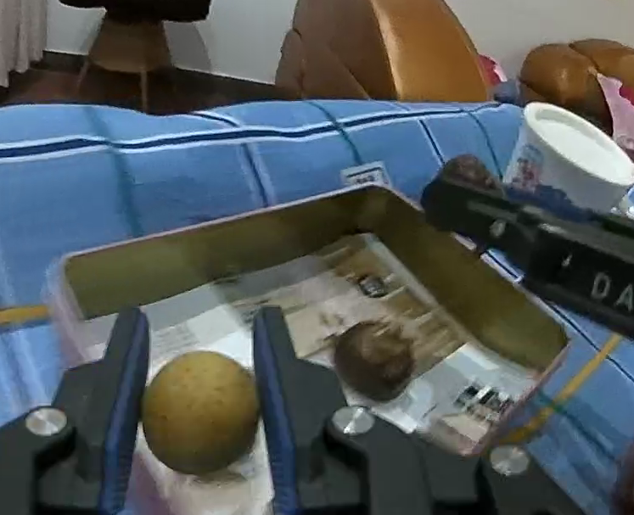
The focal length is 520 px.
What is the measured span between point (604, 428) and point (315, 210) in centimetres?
21.8

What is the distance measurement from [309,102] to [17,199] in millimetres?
210

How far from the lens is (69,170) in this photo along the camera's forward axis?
0.232 m

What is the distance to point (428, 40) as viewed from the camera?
1202 millimetres

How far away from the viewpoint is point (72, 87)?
201.9cm

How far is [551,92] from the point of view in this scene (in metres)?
2.308

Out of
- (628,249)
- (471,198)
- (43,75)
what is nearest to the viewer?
(628,249)

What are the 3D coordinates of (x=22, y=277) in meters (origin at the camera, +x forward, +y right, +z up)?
(0.214, -0.136, -0.012)

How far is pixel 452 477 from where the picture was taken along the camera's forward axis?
79 millimetres

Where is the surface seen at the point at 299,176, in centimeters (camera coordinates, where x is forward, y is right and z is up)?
(31.0, -1.0, 4.9)

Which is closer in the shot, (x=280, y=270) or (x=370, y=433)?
(x=370, y=433)

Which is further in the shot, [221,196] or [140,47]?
[140,47]

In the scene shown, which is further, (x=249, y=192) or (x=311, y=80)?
(x=311, y=80)

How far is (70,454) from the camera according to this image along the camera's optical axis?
2.82 inches

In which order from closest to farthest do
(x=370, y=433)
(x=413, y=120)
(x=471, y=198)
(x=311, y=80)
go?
1. (x=370, y=433)
2. (x=471, y=198)
3. (x=413, y=120)
4. (x=311, y=80)

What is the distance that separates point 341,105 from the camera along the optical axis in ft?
1.176

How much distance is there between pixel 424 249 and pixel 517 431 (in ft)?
0.387

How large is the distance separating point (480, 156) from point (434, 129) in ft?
0.186

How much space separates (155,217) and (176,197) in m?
0.015

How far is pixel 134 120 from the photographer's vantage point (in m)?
0.273

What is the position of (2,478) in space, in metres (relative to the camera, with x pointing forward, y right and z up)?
(0.060, -0.042, -0.034)

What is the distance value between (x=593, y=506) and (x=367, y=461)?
221 mm

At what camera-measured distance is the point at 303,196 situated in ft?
1.013
